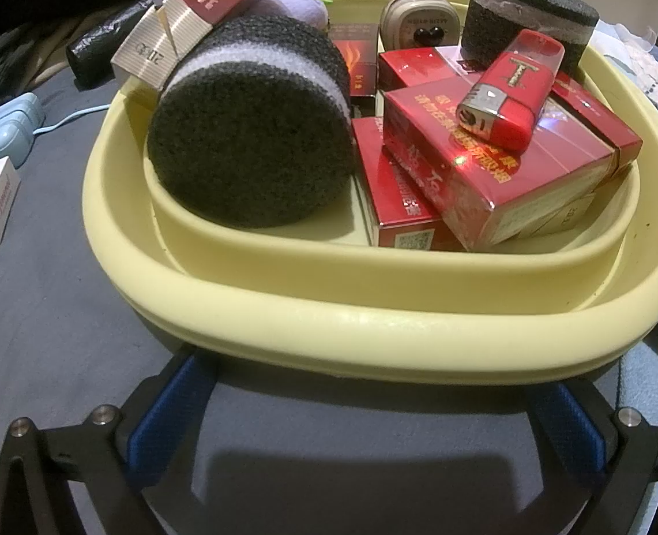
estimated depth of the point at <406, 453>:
90 mm
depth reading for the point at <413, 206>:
99 mm
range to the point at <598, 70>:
123 mm
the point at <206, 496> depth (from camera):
86 mm
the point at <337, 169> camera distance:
105 mm
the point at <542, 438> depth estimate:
86 mm
